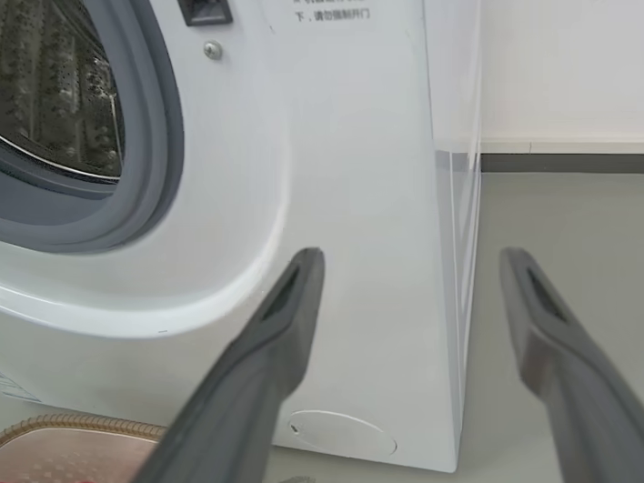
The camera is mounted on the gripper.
Locate the basket and estimate the distance from the camera (mm).
=> (52, 436), 485 millimetres
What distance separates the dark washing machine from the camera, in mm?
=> Not in view.
Which has the larger depth value, the washing machine at pixel (352, 139) or pixel (596, 279)?
=> Pixel (596, 279).
